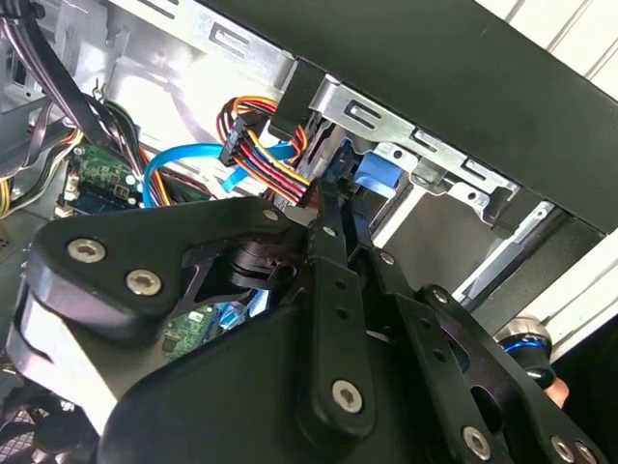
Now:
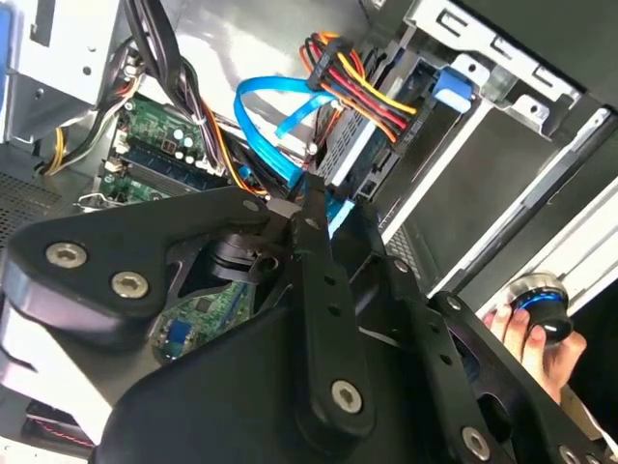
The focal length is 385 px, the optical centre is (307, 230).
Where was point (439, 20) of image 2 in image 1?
[348, 111]
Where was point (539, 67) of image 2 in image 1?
[468, 159]
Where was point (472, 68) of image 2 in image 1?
[398, 154]
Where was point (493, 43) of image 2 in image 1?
[414, 135]
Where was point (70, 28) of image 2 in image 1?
out of view
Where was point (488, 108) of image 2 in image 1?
[421, 194]
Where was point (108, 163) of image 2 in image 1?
[58, 209]
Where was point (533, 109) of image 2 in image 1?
[471, 196]
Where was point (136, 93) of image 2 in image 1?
[84, 139]
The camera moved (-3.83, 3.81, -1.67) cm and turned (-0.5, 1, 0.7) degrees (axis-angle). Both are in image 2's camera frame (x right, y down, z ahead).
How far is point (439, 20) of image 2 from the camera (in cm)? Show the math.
Match in image 1: (348, 111)
Lens distortion: small
Corrected for the turn = (348, 111) rotated by (0.5, -1, -0.7) degrees = (340, 107)
Parallax in x = 340 - 439 = -99 px
Pixels from centre = 340 - 307 = 33 px
Depth = (focal length * move right - pixels from centre * move ahead) / parallax = (385 * (-3.83) - 33 * (-1.67)) / (-99) = (-1474.55 - (-55.11)) / (-99) = -1419.44 / (-99) = 14.3 cm
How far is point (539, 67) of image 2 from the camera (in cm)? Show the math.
Match in image 1: (468, 159)
Lens distortion: small
Corrected for the turn = (468, 159) rotated by (0.5, -1, -0.7) degrees = (460, 154)
Parallax in y = 154 - 67 = 87 px
Pixels from centre = 154 - 230 = -76 px
Depth = (focal length * move down - pixels from centre * move ahead) / parallax = (385 * 3.81 - (-76) * (-1.67)) / 87 = (1466.85 - 126.92) / 87 = 1339.93 / 87 = 15.4 cm
